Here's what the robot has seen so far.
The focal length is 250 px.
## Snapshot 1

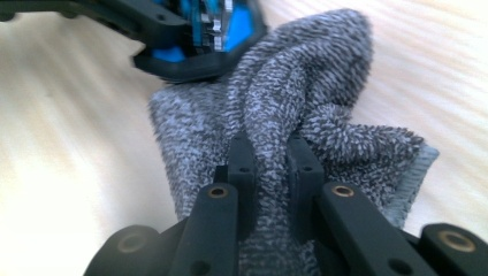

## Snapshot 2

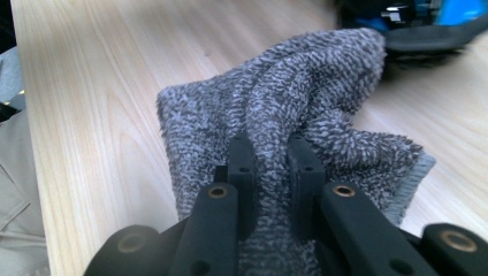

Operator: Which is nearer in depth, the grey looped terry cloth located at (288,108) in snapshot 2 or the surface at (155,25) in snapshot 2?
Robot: The grey looped terry cloth located at (288,108) in snapshot 2 sits closer.
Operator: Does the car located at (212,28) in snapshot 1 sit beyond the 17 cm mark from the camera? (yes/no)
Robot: no
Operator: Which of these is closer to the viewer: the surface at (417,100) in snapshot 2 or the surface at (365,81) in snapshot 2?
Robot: The surface at (365,81) in snapshot 2 is closest.
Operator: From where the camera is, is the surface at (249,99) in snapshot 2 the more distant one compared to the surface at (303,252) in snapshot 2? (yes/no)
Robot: yes
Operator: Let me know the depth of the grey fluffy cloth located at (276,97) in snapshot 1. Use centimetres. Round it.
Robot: It's roughly 9 cm from the lens.
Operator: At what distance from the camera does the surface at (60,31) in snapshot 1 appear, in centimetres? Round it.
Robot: Approximately 19 cm.
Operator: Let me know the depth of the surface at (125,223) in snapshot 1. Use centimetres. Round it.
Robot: Around 13 cm.
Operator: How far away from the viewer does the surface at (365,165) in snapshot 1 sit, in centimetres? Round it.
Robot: 9 cm, roughly.
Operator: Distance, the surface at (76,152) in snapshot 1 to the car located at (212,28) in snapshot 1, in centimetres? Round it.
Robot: Looks like 11 cm.
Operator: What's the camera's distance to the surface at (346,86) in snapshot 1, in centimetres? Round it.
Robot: It's about 9 cm away.
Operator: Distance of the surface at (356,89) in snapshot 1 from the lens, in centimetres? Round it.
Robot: I'd say 10 cm.
